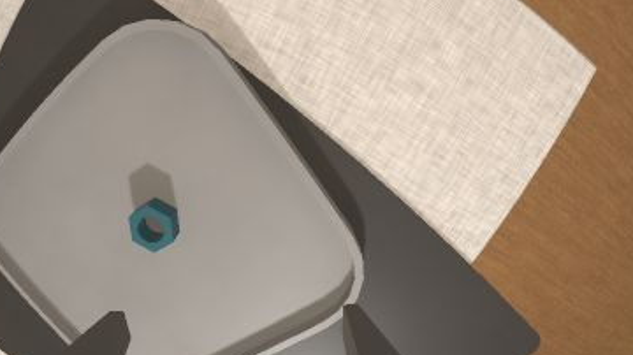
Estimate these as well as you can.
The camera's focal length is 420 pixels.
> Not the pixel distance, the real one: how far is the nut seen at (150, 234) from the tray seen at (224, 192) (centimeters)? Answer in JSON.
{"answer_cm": 5.2}
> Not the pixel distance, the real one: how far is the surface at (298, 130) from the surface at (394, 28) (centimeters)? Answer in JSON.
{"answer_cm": 7.4}
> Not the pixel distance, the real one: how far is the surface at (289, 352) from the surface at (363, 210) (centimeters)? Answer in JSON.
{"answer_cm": 11.5}
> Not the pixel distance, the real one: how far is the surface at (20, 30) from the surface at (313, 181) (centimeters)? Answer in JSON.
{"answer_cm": 19.7}
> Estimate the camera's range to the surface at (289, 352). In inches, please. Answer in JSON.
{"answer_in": 10.6}
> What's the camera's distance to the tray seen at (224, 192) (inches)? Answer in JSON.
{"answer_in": 9.0}
